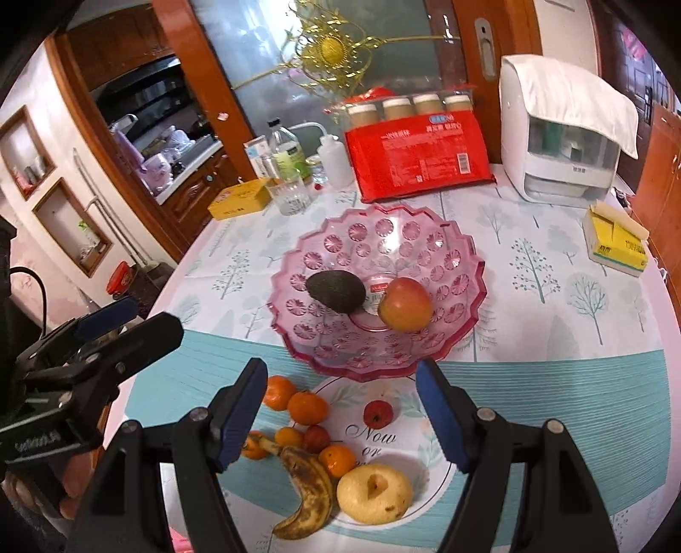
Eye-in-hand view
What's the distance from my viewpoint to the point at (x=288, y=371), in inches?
13.5 in.

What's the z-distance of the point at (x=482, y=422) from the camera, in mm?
69 mm.

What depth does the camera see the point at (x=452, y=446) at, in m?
0.071 m.

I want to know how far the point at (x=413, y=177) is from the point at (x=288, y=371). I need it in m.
0.409 m.

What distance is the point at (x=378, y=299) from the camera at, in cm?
37.0 cm.

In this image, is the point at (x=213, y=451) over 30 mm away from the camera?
Yes.

